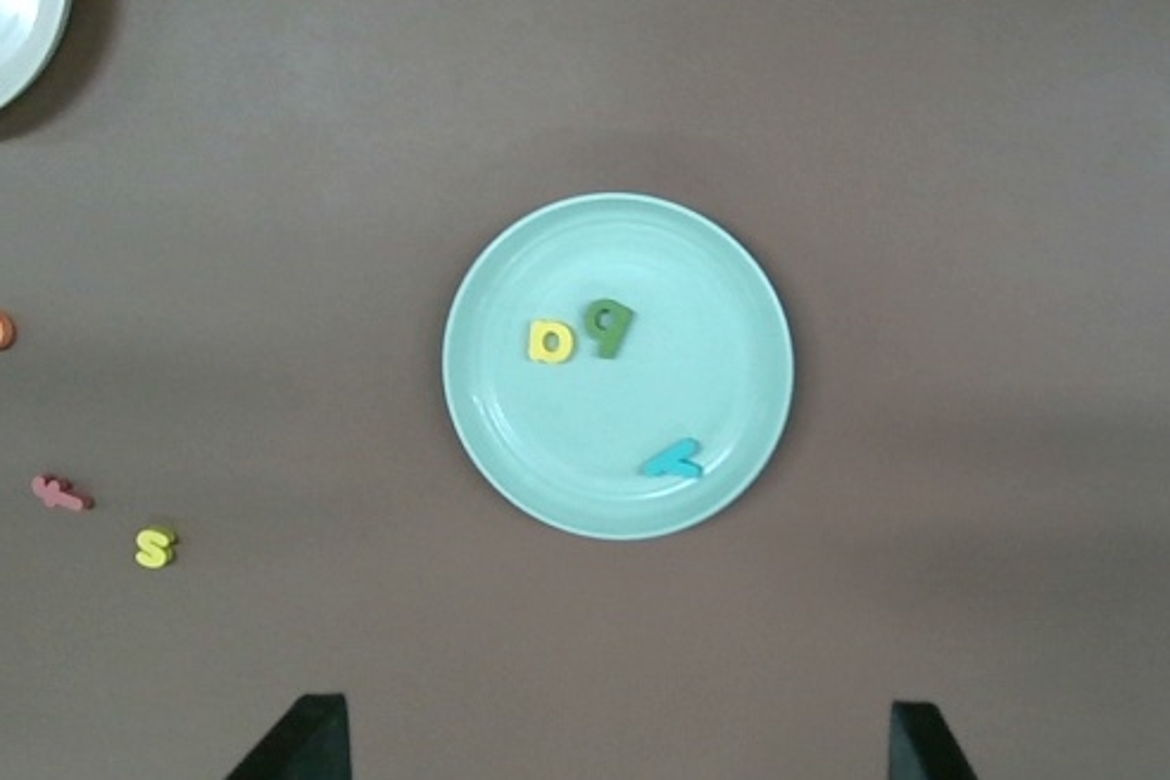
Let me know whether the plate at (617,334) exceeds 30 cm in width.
no

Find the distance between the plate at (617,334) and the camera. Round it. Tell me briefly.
The plate at (617,334) lies at roughly 21 in from the camera.

